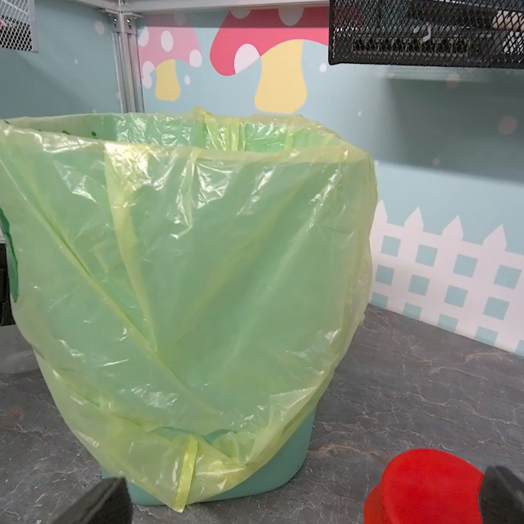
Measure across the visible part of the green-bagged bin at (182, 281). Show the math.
True size: about 30.5 cm
Edges: (176, 115), (189, 504)
Apparent size = sqrt((189 - 176)^2 + (504 - 115)^2) = 389 px
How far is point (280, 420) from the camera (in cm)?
22.7
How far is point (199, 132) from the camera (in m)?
0.338
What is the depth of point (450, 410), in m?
0.421
